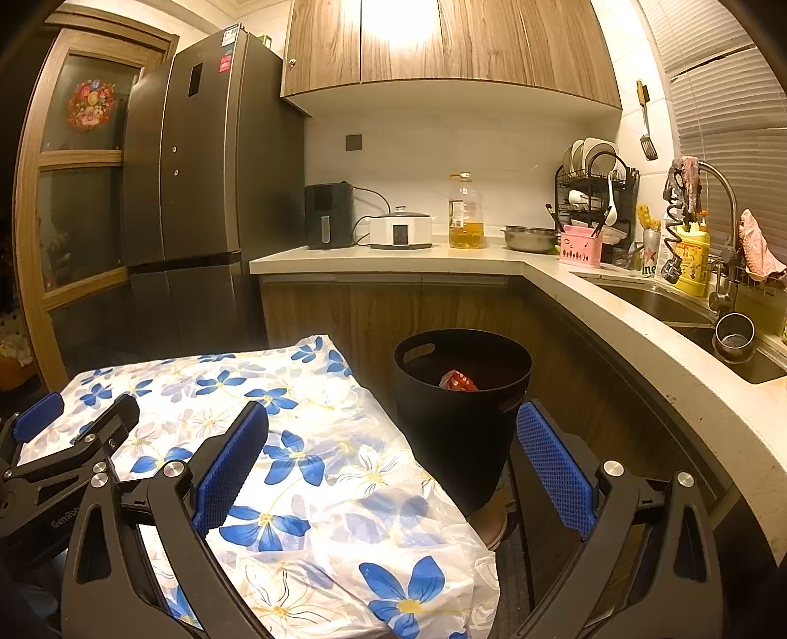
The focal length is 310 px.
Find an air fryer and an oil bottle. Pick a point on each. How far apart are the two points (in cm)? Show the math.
Air fryer: pixel (328, 215), depth ≈ 127.7 cm
Oil bottle: pixel (464, 212), depth ≈ 122.5 cm
Offset in the image plane ≈ 59.1 cm
Depth offset = 127.7 - 122.5 = 5.2 cm
Distance = sqrt(offset in the image plane^2 + depth offset^2) = sqrt(59.1^2 + 5.2^2) = 59.3 cm
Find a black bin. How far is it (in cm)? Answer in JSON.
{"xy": [463, 413], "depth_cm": 38.3}
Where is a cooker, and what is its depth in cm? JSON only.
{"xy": [401, 230], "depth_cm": 119.0}
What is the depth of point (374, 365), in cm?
114.1
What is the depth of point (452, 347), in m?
0.589
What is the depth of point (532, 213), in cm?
138.0
